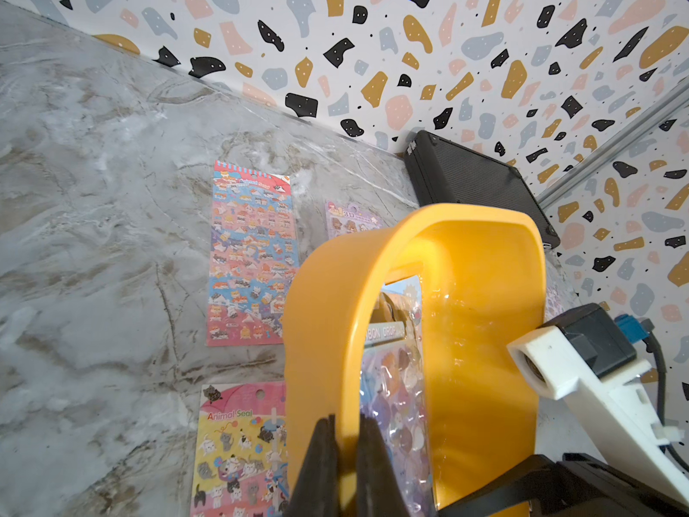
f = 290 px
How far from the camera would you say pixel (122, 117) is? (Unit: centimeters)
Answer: 33.1 cm
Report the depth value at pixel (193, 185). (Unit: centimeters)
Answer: 32.6 cm
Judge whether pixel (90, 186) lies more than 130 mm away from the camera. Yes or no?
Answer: Yes
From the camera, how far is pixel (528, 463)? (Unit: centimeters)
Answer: 16.8 cm
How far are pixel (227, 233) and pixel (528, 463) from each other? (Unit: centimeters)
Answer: 31.1 cm
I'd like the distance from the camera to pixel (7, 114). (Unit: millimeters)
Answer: 277 mm
